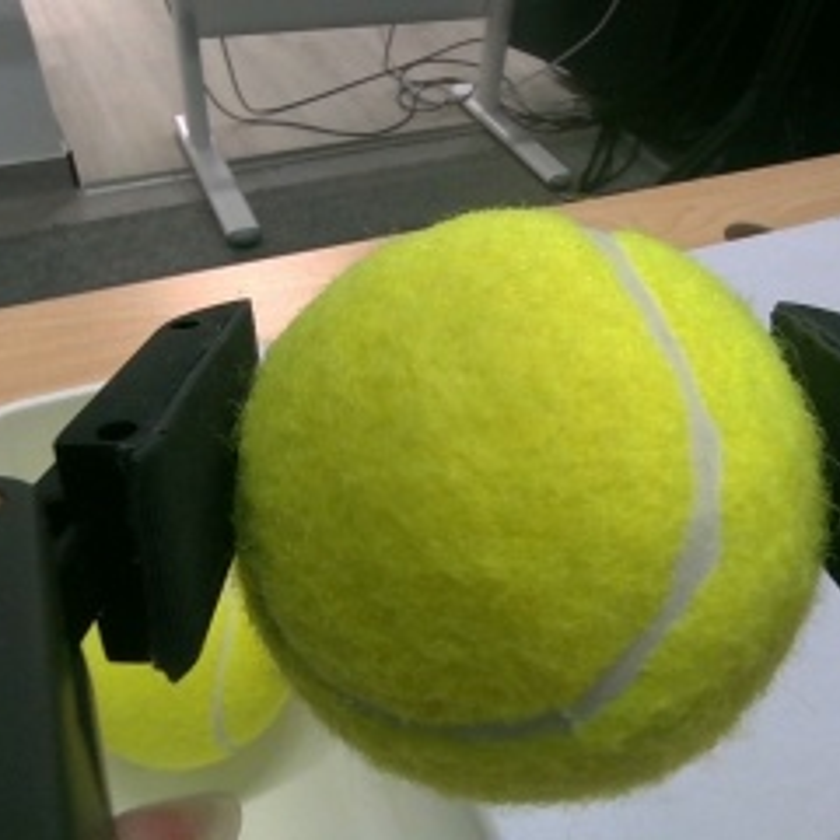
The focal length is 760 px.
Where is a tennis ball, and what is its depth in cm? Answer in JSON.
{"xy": [530, 502], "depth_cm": 7.1}
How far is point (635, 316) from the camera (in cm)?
7.8
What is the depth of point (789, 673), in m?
0.297
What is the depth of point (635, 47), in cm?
191.2
